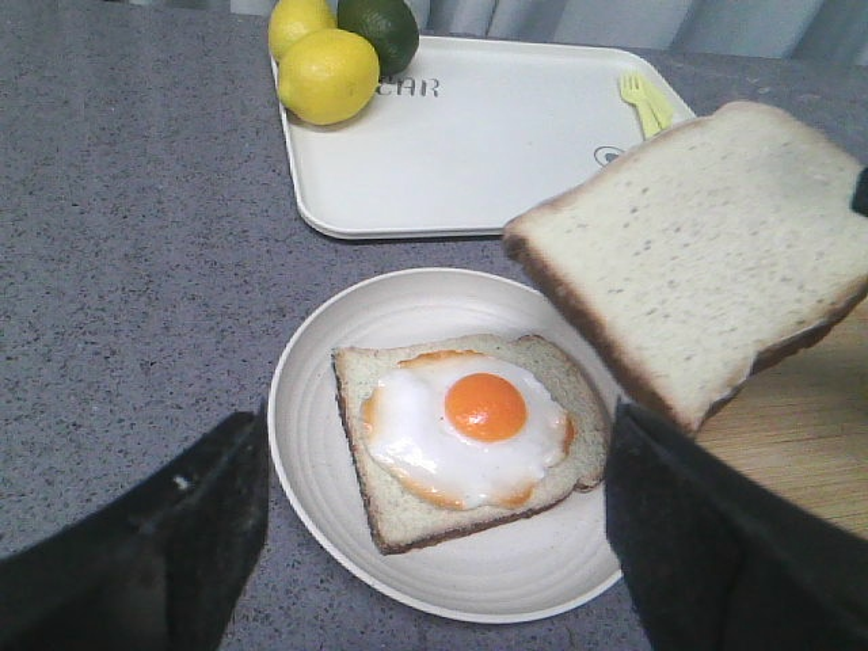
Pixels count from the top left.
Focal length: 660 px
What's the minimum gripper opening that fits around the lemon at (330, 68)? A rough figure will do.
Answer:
From the image, the width of the lemon at (330, 68) is estimated at 73 millimetres.
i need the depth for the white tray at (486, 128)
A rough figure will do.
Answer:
The white tray at (486, 128) is at a depth of 557 millimetres.
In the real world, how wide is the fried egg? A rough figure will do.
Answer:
A grasp on the fried egg requires a jaw opening of about 90 millimetres.
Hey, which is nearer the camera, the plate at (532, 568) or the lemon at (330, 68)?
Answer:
Depth-wise, of the plate at (532, 568) and the lemon at (330, 68), the nearer is the plate.
